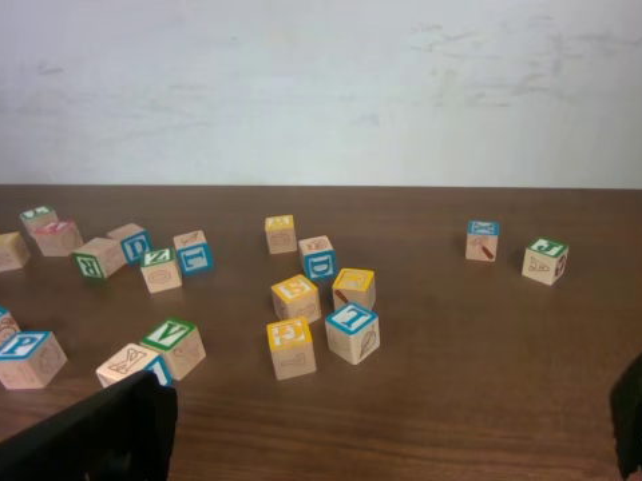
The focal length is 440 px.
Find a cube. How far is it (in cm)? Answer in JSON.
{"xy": [353, 321], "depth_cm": 32.9}
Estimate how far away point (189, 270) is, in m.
0.45
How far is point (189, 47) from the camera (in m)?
0.57
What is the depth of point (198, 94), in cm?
59.6
